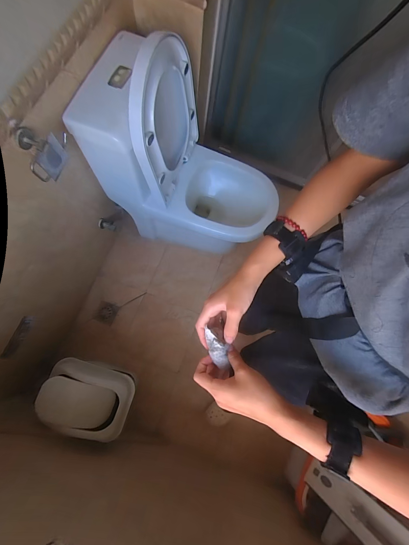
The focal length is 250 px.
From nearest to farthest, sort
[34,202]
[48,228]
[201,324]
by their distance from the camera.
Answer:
1. [201,324]
2. [34,202]
3. [48,228]

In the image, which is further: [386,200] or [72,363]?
[72,363]

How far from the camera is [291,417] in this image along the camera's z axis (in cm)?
29.8

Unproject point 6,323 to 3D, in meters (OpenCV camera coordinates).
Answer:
(-0.618, 0.161, 0.793)

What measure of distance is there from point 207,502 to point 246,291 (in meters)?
0.83

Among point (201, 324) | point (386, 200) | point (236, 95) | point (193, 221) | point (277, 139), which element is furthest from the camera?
point (277, 139)

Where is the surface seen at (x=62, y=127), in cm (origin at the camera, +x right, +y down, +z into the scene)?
(-39.3, -40.2, 70.5)

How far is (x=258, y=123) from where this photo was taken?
137.5 centimetres

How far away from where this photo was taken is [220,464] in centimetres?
102.1

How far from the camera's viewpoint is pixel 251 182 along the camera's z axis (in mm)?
1137

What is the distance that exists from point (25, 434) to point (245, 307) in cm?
84.9

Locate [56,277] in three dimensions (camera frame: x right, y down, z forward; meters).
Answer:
(-0.561, 0.017, 0.967)

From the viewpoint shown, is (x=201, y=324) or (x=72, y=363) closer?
(x=201, y=324)

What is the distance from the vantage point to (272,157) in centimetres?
145.9

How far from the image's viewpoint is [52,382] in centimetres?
77.7

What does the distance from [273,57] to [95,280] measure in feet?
4.80

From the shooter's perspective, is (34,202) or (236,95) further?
(236,95)

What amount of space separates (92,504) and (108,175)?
92.6cm

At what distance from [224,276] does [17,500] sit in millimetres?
1040

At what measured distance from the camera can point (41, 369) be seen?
1.00 metres

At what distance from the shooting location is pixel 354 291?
0.940 ft

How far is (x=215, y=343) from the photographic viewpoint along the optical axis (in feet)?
1.21

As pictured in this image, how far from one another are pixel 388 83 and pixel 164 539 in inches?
35.68
